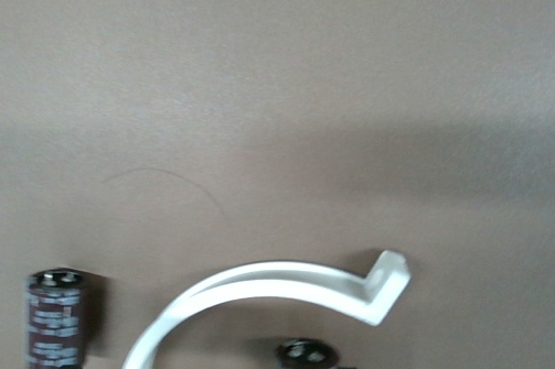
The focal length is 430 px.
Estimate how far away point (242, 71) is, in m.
0.186
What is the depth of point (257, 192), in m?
0.197
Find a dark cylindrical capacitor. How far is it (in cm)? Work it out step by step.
Location: (54, 290)
Edge pixels: (27, 322), (83, 322)
Apparent span = 83 − 27 = 56 px
Real span ≈ 2.5 cm
Distance from the camera = focal length × real span ÷ apparent span = 430 × 2.5 ÷ 56 = 19.2 cm
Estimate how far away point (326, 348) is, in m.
0.199
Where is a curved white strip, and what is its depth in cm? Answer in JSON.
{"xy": [366, 300], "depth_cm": 17.6}
